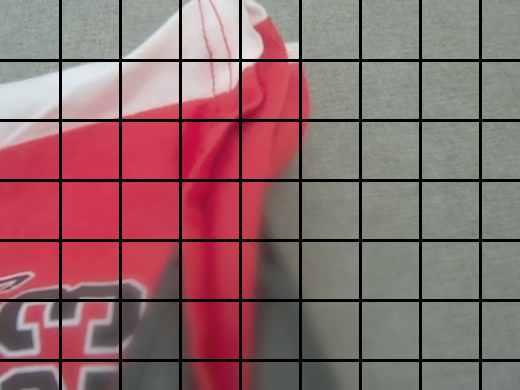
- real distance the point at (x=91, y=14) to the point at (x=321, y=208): 142 millimeters
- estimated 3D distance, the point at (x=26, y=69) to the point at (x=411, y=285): 169 millimeters
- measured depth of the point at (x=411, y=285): 120 millimeters
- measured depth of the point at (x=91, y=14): 185 millimeters
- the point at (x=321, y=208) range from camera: 132 millimeters
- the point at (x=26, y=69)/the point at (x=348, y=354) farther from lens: the point at (x=26, y=69)
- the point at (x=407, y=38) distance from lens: 170 millimeters
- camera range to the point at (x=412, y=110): 151 millimeters
